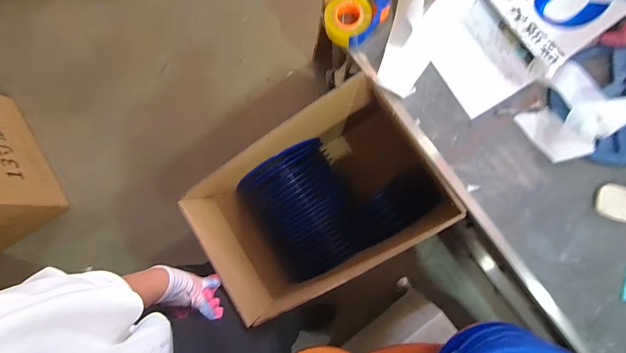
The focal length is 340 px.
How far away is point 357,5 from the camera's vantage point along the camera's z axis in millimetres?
912

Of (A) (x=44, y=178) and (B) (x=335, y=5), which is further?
(A) (x=44, y=178)

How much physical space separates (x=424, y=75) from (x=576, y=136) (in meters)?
0.426

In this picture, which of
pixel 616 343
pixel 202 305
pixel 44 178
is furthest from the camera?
pixel 44 178

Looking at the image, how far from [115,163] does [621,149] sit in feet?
5.781

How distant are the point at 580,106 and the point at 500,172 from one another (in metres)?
0.272

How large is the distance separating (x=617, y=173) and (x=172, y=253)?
155.2 centimetres

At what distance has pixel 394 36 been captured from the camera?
3.120 ft

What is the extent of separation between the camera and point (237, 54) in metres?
1.482

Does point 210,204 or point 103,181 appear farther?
point 103,181

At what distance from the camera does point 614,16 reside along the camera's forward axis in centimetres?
87.3

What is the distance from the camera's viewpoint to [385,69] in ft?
2.988

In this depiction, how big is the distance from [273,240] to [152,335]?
0.768 meters

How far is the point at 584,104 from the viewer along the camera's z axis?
88.9 centimetres

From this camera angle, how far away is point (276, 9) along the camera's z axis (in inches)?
59.66

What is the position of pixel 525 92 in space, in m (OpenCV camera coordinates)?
(0.576, -0.227, 0.918)

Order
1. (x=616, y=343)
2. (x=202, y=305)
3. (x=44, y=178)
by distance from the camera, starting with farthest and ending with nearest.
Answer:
(x=44, y=178) → (x=616, y=343) → (x=202, y=305)

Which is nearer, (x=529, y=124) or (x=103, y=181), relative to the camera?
(x=529, y=124)

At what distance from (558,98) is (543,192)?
9.82 inches

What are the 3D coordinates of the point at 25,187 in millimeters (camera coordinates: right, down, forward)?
(-1066, 41, 1257)

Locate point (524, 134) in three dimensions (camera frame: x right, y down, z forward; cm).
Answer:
(56.2, -11.2, 90.3)

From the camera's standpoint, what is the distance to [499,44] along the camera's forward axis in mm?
930

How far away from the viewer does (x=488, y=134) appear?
905 millimetres
